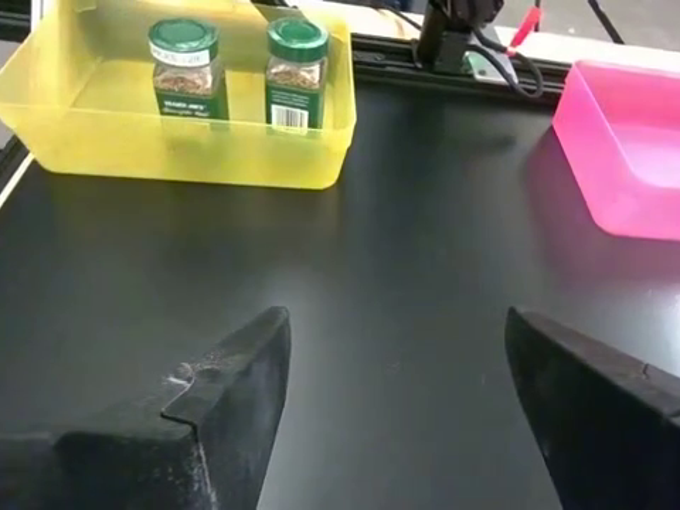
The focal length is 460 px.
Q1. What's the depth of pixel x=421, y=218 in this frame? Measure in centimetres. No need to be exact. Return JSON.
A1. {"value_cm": 38}

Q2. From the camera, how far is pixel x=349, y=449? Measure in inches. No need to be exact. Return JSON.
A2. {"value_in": 10}

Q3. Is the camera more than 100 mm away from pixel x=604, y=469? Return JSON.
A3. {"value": false}

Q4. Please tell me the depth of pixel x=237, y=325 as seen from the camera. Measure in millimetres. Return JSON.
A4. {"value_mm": 305}

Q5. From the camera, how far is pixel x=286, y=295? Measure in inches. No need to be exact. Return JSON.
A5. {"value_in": 13}

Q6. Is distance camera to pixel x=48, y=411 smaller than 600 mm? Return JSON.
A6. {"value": true}

